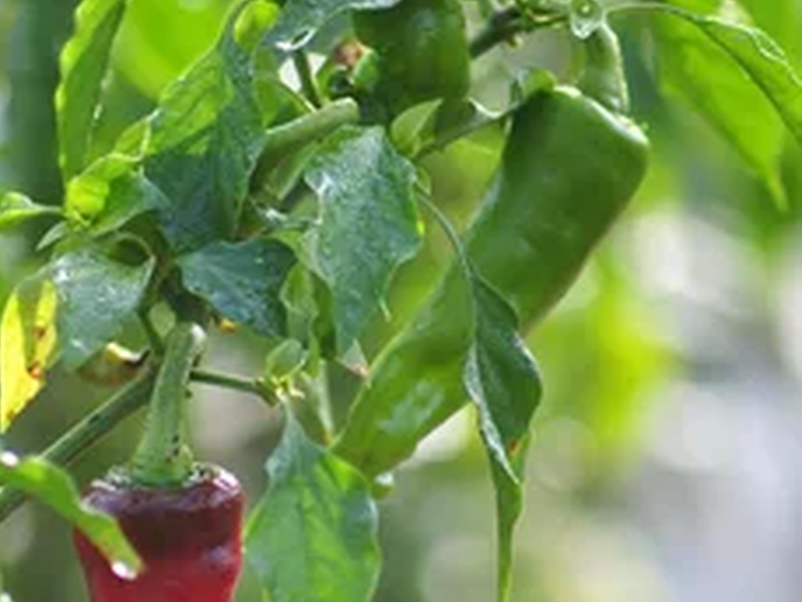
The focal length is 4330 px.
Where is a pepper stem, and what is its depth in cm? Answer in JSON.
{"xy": [169, 414], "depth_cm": 65.4}
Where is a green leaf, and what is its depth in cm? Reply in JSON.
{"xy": [502, 407], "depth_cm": 65.9}
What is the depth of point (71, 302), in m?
0.648
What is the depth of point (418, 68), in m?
0.674
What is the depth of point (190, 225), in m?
0.656
